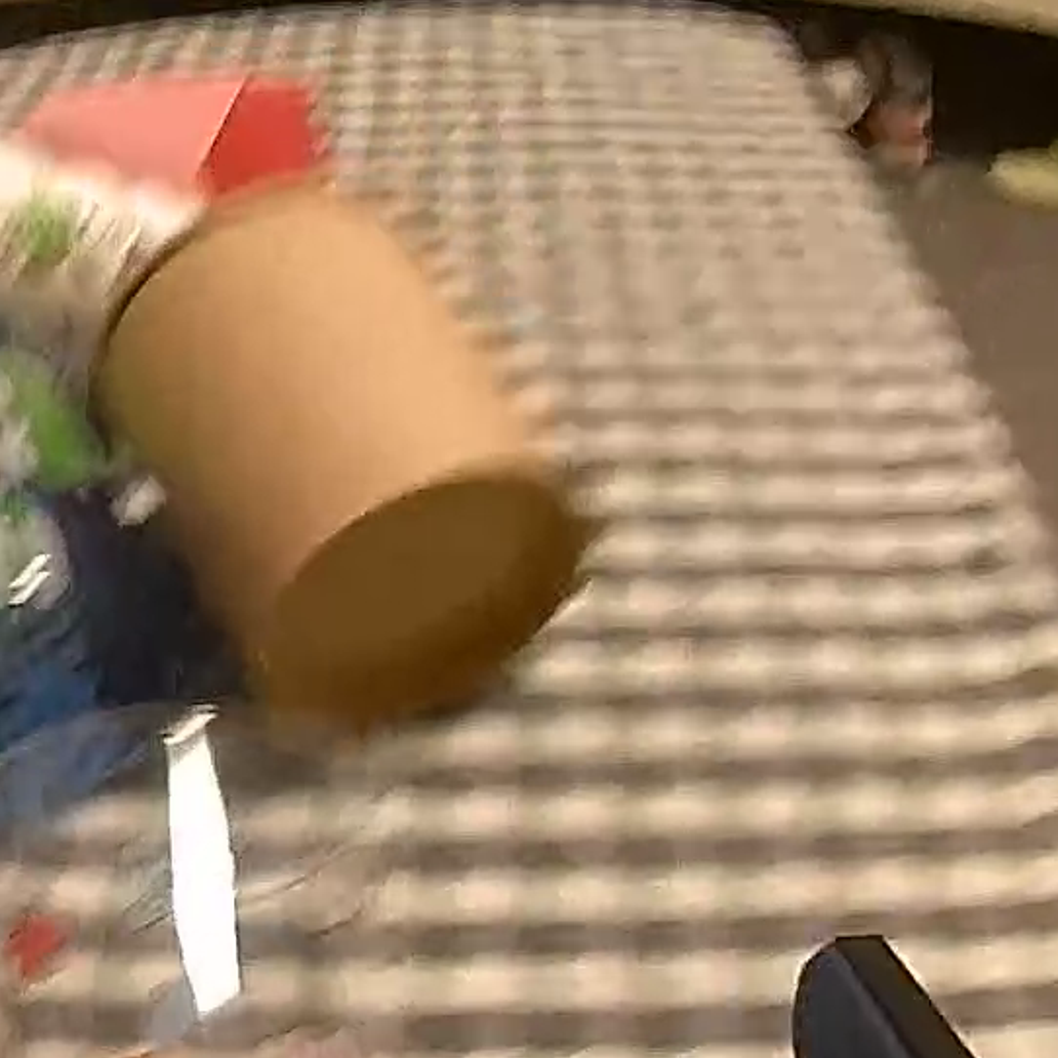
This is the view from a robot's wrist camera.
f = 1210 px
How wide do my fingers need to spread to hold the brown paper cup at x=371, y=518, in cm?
6.9 cm

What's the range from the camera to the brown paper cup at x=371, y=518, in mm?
207 mm

